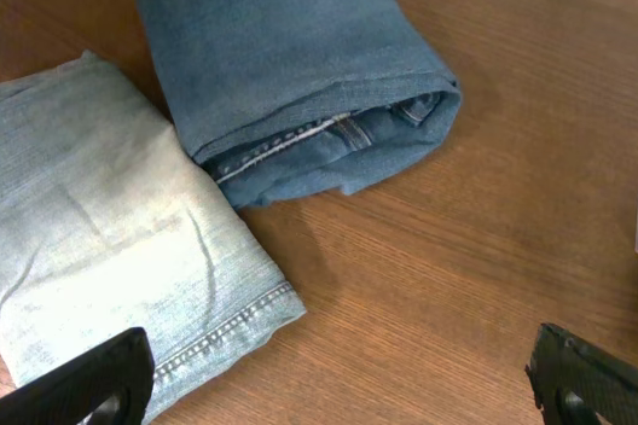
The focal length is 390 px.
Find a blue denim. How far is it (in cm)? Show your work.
Location: (311, 86)
Endpoints: (167, 99), (459, 99)
Size in pixels = 459 - 167 = 292 px
True size: about 20.5 cm
Distance from the camera = focal length * true size / size in pixels = 390 * 20.5 / 292 = 27.4 cm
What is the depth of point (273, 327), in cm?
24.0
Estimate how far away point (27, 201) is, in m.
0.25
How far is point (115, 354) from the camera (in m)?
0.08
